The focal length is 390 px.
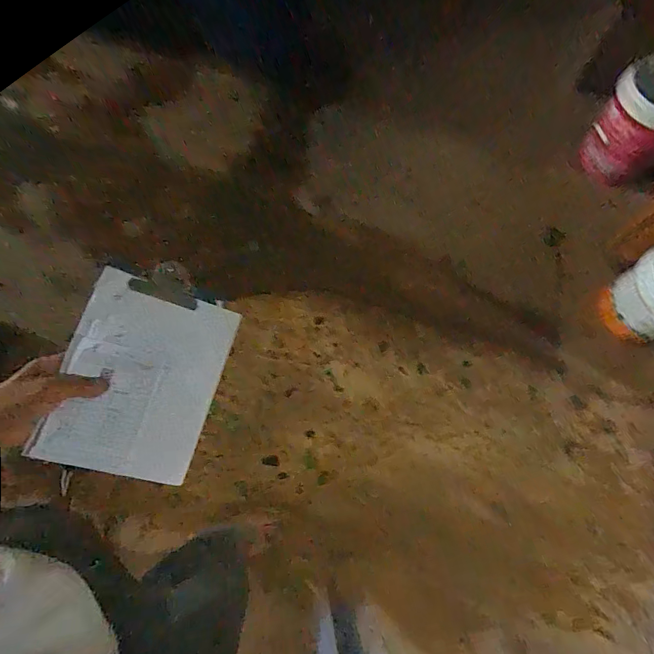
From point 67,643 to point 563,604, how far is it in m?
1.161

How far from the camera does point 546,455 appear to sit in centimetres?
114.3

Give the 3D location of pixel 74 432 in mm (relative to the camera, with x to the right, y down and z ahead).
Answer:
(-284, 118, 437)

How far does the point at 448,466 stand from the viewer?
3.772ft

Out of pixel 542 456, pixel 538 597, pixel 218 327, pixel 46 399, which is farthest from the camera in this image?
pixel 542 456

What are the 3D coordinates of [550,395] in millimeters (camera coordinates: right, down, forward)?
(701, 215, 1216)

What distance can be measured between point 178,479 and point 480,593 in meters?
0.976

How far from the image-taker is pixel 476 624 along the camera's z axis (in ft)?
3.297

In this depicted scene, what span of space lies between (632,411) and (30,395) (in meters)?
1.422

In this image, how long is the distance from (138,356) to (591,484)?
119.8 cm

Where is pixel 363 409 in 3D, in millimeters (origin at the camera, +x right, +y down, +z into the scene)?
(113, 258, 1214)

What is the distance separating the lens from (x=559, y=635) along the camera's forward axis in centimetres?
97.0

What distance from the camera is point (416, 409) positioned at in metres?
1.192

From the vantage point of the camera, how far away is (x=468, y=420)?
117.2 cm

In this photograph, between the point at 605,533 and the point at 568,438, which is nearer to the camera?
the point at 605,533

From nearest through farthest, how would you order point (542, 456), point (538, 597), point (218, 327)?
1. point (218, 327)
2. point (538, 597)
3. point (542, 456)

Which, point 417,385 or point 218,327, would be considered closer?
point 218,327

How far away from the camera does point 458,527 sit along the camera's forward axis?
1.117 m

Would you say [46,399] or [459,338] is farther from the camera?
[459,338]

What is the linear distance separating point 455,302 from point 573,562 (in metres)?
0.766

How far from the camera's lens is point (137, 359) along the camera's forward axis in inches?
18.94

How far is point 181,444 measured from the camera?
0.480 meters

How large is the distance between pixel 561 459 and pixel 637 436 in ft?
0.757
